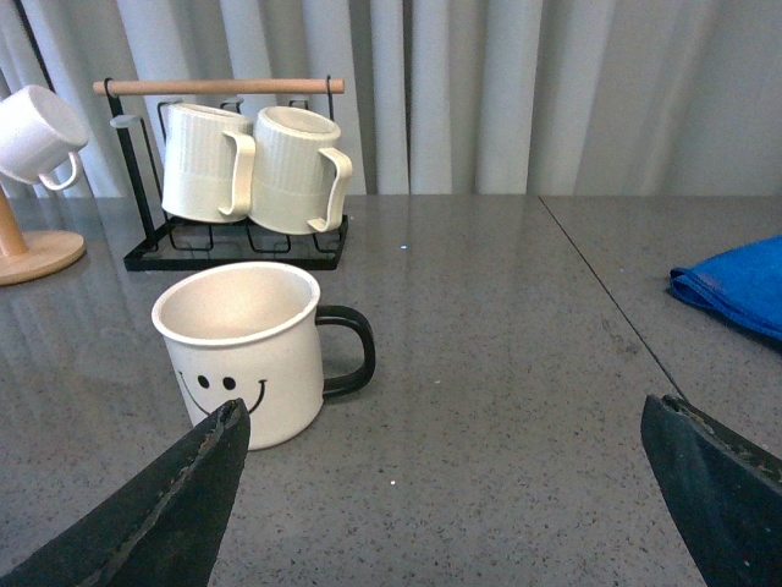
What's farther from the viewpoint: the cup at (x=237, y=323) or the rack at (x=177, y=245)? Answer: rack
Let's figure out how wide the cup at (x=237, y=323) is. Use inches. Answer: 4.3
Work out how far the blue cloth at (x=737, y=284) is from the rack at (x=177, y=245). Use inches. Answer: 22.5
